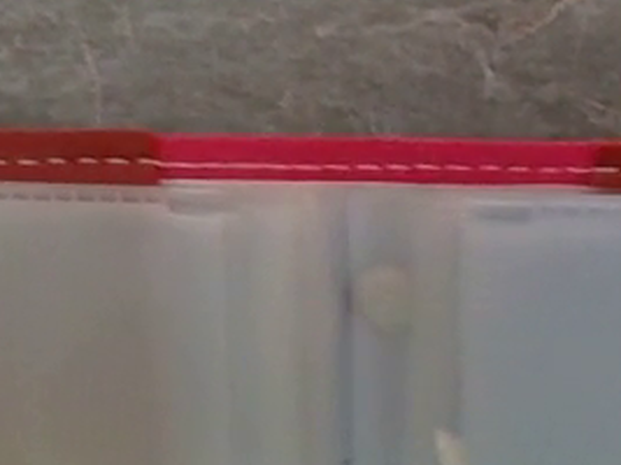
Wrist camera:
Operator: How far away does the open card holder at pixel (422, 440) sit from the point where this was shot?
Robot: I'd estimate 3 inches.
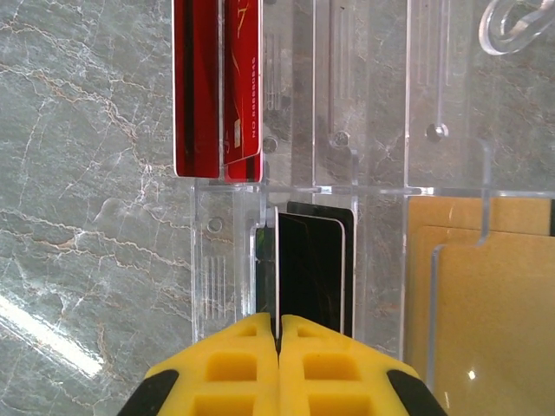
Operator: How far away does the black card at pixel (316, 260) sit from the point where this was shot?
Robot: I'd estimate 4 inches.
